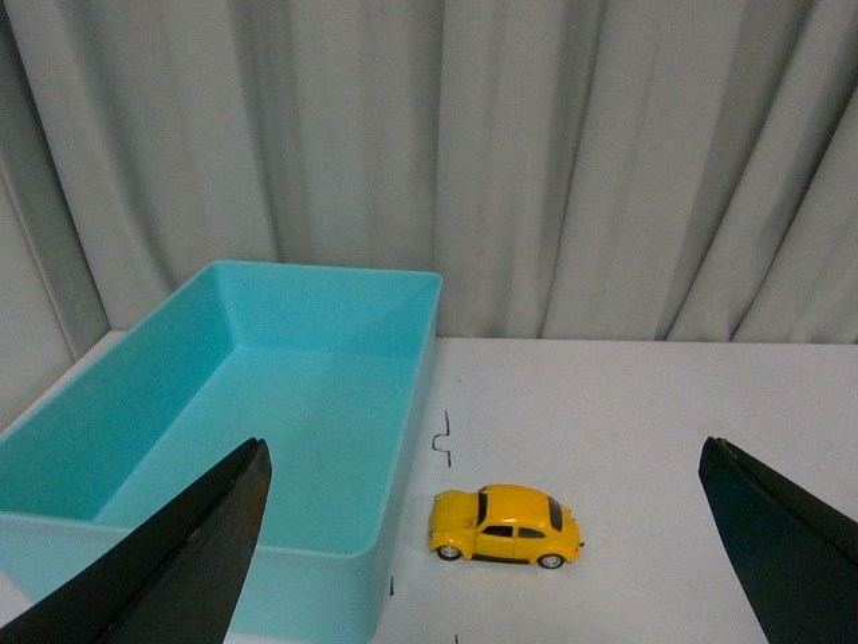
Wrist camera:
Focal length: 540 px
Q: whats the distance gripper tips -> the yellow beetle toy
I need it in inches.
A: 11.0 in
